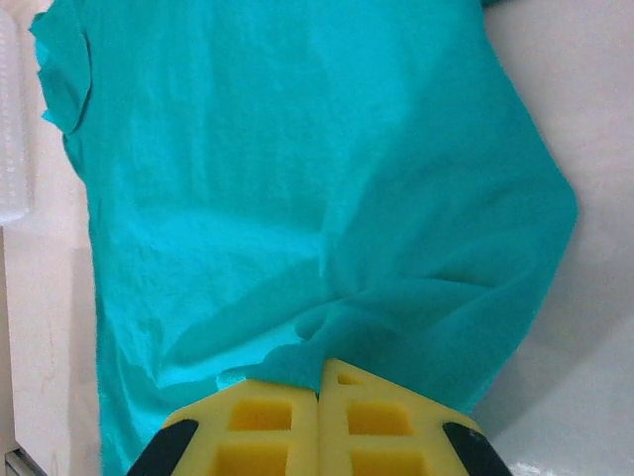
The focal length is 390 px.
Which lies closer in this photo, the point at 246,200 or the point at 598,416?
the point at 598,416

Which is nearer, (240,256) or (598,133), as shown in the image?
(598,133)

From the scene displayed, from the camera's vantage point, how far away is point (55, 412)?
19.87 inches

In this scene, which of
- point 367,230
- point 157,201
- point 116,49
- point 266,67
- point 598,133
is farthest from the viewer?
point 116,49

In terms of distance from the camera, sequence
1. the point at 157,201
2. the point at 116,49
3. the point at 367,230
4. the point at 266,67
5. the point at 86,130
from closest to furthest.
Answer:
1. the point at 367,230
2. the point at 266,67
3. the point at 157,201
4. the point at 116,49
5. the point at 86,130

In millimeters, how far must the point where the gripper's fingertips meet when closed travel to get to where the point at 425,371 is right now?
55

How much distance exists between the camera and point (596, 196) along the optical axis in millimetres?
135

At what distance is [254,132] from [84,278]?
0.31m

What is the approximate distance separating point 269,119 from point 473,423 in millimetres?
199

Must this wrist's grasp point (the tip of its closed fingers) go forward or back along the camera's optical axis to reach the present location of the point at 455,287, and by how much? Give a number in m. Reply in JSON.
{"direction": "forward", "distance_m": 0.056}

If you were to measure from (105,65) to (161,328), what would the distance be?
25.1 cm

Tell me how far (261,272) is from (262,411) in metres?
0.17

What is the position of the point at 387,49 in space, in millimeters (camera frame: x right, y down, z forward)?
(33, -86, 176)

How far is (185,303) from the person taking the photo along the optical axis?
28.9 cm

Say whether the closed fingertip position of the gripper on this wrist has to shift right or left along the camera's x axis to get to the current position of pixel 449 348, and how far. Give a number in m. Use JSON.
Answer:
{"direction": "right", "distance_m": 0.046}

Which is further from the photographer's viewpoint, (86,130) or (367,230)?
(86,130)

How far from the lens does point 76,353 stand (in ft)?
1.48

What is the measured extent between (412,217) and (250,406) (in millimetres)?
122

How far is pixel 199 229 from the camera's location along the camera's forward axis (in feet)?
0.88

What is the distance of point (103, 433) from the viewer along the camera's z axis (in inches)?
14.92

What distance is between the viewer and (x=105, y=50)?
361mm

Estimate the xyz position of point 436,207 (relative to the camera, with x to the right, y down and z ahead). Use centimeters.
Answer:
(5.1, -1.3, 16.5)

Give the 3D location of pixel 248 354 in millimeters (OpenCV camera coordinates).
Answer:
(-41, 72, 241)

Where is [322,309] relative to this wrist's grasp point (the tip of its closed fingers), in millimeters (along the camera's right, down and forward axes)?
(2, 3, 106)

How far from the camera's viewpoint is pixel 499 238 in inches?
5.87

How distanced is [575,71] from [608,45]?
0.01 m

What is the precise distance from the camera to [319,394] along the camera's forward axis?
73 millimetres
